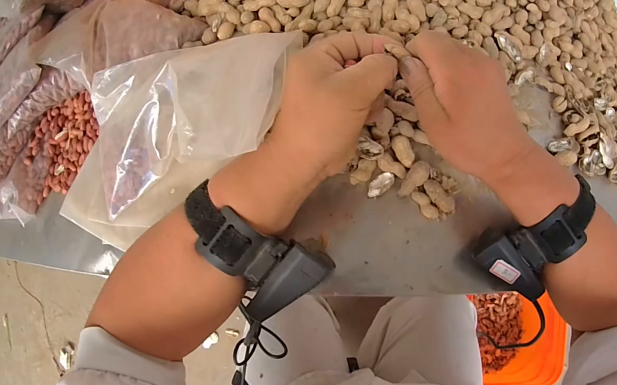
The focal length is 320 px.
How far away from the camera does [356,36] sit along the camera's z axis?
213 mm

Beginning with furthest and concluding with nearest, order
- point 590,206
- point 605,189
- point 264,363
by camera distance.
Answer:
point 264,363, point 605,189, point 590,206

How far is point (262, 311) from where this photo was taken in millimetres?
222

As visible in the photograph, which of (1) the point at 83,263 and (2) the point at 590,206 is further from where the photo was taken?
(1) the point at 83,263

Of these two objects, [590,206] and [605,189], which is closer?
[590,206]

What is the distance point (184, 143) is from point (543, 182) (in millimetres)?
257

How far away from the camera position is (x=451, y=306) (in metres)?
0.48

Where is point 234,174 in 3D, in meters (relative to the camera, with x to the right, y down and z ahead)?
(-0.047, -0.012, 0.203)

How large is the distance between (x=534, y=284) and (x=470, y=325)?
12.93 inches

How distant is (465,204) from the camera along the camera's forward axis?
0.854 feet

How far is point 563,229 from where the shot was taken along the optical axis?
17.0cm

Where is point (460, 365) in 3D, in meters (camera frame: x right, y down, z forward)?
(0.233, 0.272, 0.416)

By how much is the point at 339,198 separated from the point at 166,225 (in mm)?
144

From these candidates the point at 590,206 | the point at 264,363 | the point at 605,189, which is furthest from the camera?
the point at 264,363

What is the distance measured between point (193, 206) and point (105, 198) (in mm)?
157

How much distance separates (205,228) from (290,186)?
6.1 centimetres

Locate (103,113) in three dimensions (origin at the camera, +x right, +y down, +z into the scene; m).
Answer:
(-0.230, -0.092, 0.300)

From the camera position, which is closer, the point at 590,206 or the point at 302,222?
the point at 590,206

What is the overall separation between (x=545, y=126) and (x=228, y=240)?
34.3 cm

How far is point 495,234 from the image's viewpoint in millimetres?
213

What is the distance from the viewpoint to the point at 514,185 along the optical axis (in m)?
0.18

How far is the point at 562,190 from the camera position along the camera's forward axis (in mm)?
174

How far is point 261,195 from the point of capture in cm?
20.2
